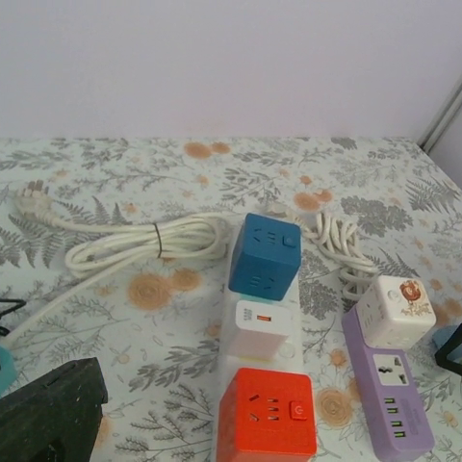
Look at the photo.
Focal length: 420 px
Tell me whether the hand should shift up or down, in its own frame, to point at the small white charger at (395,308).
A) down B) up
A)
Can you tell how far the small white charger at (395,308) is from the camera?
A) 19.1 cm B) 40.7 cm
B)
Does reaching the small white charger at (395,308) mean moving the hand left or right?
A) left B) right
B)
